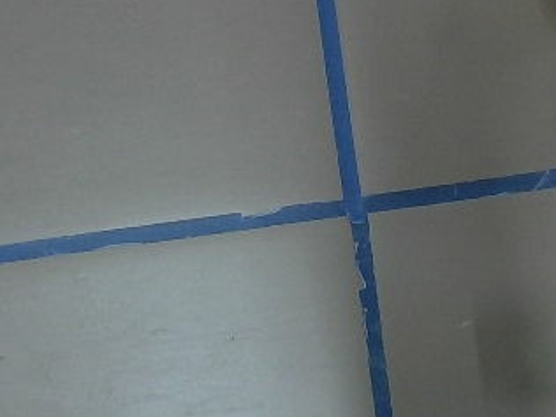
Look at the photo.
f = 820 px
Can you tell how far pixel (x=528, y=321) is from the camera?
0.448 m

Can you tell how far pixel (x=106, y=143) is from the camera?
0.455 m

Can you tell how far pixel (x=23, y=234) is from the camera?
0.460 m

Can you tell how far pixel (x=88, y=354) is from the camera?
0.462 m

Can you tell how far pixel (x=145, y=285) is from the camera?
0.458 m

